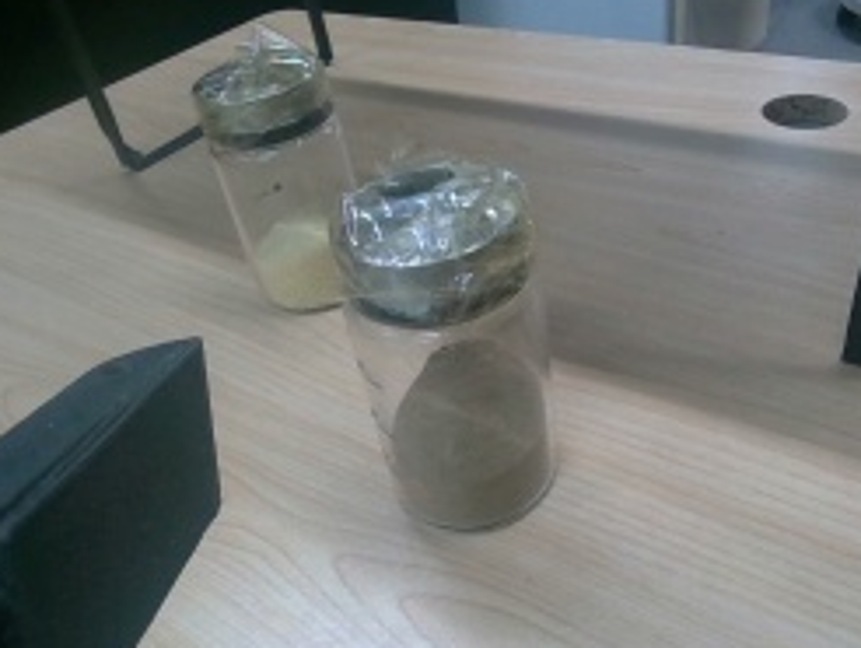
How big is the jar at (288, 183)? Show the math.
Actual size ≈ 15.7 cm
Edge pixels: (245, 43), (327, 307)
Size in pixels = √((327 − 245)² + (307 − 43)²) = 276 px
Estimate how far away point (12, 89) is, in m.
1.093
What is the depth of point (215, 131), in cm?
40.2
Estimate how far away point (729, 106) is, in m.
0.630
